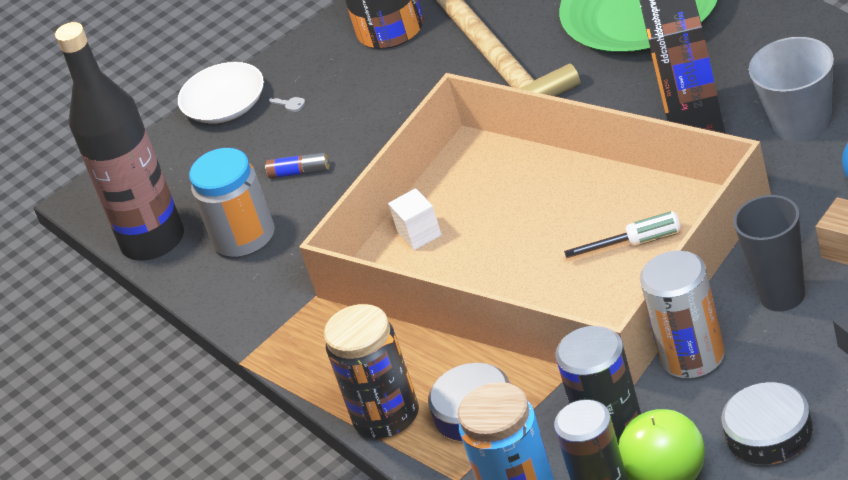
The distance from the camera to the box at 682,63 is 3.05 m.
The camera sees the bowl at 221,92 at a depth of 3.41 m.
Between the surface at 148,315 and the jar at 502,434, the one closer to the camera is the jar at 502,434.
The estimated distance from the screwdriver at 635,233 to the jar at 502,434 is 0.41 m.
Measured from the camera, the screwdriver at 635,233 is 3.02 m away.
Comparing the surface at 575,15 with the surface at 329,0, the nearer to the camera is the surface at 575,15.
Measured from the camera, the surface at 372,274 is 3.01 m away.
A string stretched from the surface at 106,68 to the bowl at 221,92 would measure 1.47 m.
